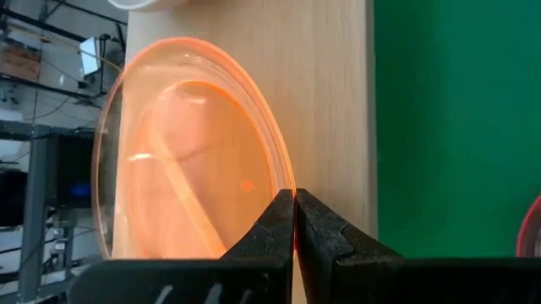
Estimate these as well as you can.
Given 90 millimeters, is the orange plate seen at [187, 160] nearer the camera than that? No.
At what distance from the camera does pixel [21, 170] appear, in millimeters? 1720
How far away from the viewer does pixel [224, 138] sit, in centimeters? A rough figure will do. 15
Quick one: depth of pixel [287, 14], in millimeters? 130
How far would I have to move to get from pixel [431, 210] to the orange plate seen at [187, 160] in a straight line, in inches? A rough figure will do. 7
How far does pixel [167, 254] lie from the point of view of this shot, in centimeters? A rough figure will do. 16
